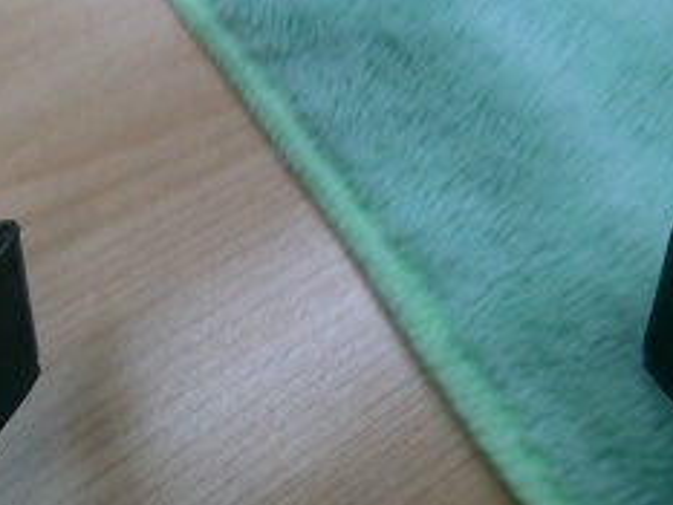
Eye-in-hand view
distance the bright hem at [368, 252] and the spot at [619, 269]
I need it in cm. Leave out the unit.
4.1
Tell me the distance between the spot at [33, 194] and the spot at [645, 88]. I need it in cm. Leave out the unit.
12.3
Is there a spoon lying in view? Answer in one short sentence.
No, there is no spoon in view.
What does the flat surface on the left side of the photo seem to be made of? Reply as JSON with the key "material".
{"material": "wood"}
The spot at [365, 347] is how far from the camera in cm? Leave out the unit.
10.7
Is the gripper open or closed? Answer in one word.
Open
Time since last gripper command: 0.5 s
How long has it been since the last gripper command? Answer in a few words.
0.5 seconds
